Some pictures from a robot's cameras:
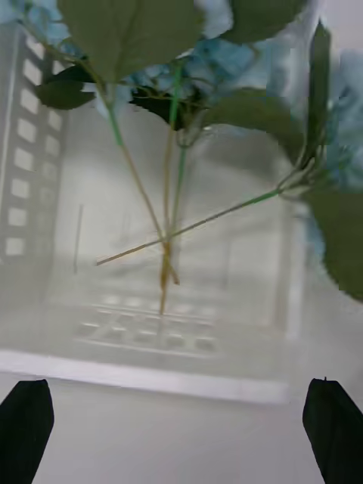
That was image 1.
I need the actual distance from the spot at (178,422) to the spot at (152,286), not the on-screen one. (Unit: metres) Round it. 0.15 meters.
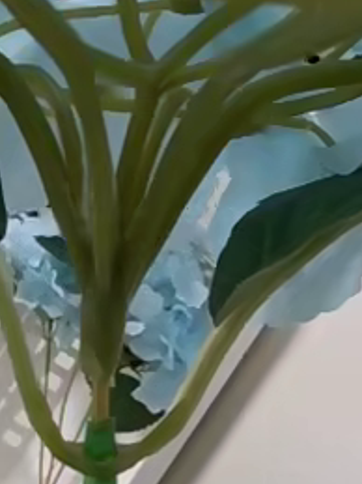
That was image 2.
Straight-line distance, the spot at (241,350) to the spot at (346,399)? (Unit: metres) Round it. 0.10 meters.
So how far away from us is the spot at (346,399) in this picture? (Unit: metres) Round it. 0.48 meters.
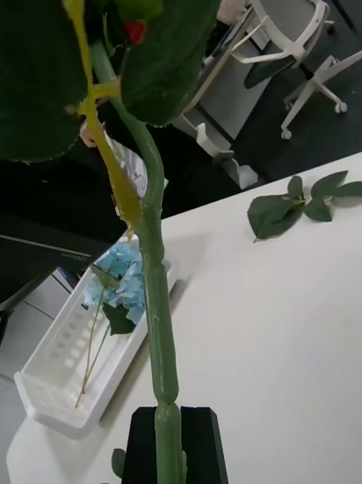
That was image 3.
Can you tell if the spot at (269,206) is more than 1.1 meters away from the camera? No.
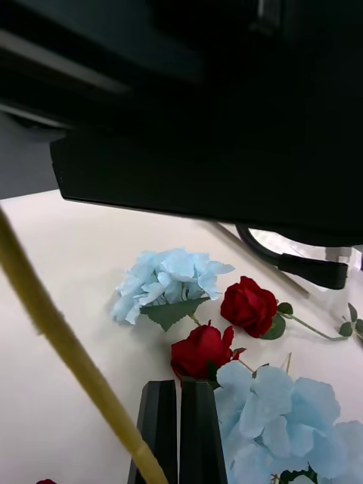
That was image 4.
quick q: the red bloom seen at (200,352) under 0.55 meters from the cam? Yes.
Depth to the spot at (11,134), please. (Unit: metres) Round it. 2.12 meters.
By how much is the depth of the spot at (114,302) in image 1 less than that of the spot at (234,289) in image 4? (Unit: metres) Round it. 0.17 meters.
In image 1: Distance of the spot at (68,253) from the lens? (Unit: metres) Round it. 0.31 meters.
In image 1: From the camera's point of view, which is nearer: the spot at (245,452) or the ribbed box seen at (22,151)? The ribbed box seen at (22,151).
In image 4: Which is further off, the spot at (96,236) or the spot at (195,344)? The spot at (96,236).
